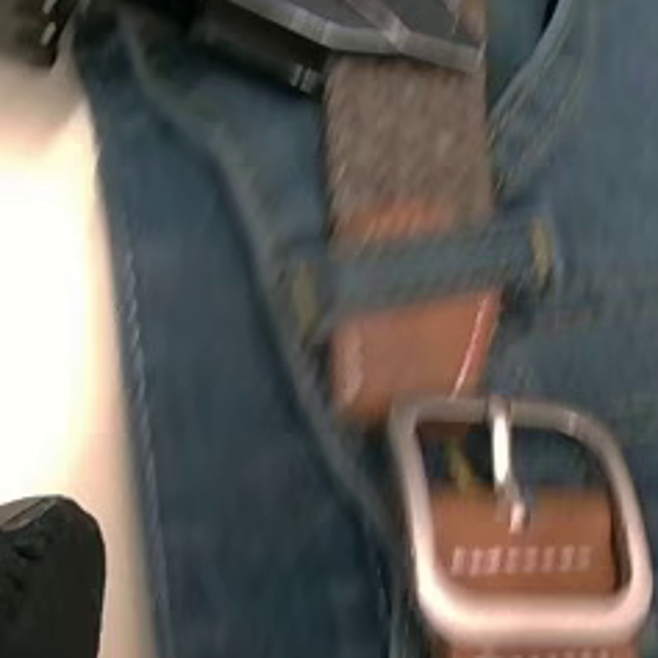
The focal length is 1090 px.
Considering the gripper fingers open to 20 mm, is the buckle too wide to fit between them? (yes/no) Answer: Yes.
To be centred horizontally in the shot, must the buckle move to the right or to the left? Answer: Left.
